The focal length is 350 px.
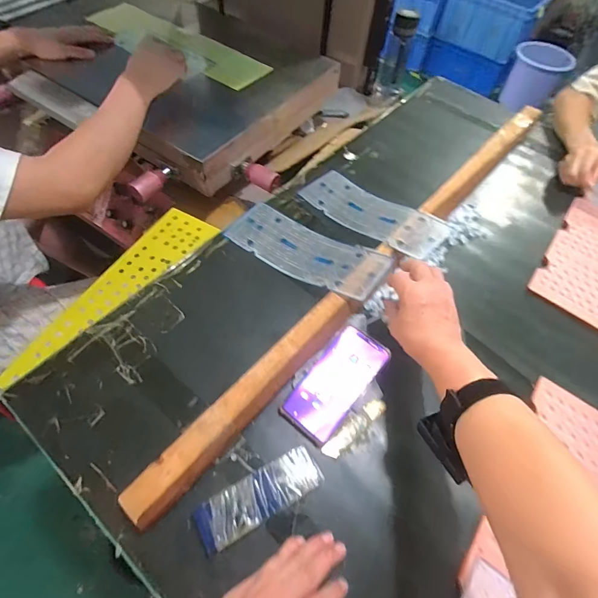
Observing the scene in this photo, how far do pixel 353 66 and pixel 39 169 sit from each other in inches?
34.97

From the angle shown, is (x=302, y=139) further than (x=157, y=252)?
Yes

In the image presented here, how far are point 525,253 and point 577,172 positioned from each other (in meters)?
0.229

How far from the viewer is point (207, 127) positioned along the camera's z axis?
868mm

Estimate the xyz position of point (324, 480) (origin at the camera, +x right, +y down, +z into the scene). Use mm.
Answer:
(31, 216, 418)

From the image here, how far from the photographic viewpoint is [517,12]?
1.872 m

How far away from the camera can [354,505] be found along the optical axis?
1.337 ft

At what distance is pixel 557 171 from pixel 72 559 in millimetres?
1553

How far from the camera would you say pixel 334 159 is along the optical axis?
0.738 meters

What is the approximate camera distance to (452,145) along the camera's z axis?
0.828 m

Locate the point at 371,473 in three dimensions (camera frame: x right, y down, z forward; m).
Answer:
(0.089, 0.214, 0.430)

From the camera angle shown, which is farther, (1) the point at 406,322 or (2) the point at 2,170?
(2) the point at 2,170

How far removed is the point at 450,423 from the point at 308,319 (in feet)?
0.737

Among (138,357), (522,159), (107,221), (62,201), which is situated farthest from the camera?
(107,221)

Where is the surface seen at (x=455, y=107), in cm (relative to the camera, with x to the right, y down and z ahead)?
(39.2, -48.0, 88.1)

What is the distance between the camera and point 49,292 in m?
0.796

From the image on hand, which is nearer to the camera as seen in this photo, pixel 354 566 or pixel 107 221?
pixel 354 566

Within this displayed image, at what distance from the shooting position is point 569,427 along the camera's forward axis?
0.471 metres

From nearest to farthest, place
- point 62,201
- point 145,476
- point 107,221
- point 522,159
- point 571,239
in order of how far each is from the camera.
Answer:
1. point 145,476
2. point 62,201
3. point 571,239
4. point 522,159
5. point 107,221

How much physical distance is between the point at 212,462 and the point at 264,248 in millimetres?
334

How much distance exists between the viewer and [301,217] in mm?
646

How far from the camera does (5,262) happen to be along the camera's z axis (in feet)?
2.992

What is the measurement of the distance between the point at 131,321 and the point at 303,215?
34.3 cm
